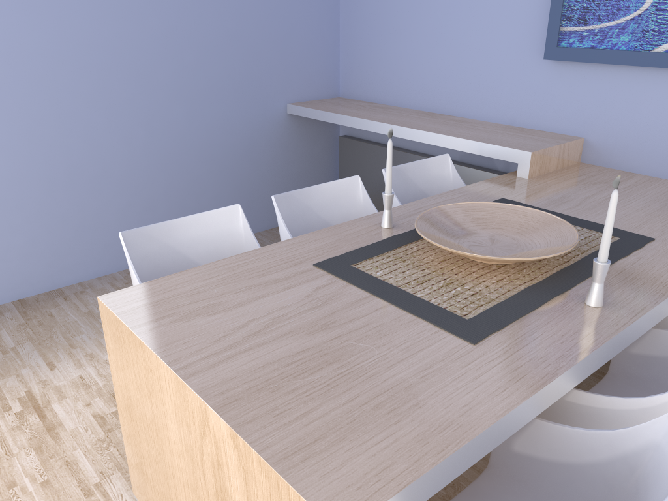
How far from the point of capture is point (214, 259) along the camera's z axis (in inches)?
81.1

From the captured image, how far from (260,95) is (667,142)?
2299 mm

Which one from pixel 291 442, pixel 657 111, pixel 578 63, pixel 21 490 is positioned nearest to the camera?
pixel 291 442

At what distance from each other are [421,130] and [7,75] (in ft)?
6.66

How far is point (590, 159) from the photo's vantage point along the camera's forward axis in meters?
2.82

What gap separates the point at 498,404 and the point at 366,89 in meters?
3.07

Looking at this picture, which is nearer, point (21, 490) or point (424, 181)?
point (21, 490)

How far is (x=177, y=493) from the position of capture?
1.46 m

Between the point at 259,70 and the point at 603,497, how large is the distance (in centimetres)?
310

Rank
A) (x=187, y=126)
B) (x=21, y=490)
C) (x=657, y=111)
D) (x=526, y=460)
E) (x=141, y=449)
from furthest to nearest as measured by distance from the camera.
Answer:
(x=187, y=126), (x=657, y=111), (x=21, y=490), (x=141, y=449), (x=526, y=460)

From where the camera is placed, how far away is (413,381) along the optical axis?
3.94 feet

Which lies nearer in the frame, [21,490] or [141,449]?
[141,449]

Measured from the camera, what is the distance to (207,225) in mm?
2030

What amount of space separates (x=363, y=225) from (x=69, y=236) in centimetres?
190

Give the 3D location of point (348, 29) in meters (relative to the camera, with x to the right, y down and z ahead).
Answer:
(0.09, -1.48, 3.87)

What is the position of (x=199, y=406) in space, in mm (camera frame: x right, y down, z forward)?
(-271, 314, 1169)

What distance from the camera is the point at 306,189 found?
7.56 ft

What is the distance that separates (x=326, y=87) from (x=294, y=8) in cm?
57

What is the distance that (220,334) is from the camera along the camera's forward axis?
4.52 ft

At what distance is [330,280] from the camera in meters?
1.64

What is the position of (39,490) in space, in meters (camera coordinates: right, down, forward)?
(-0.95, 0.78, 1.87)

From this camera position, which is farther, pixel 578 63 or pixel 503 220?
pixel 578 63

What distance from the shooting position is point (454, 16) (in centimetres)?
321
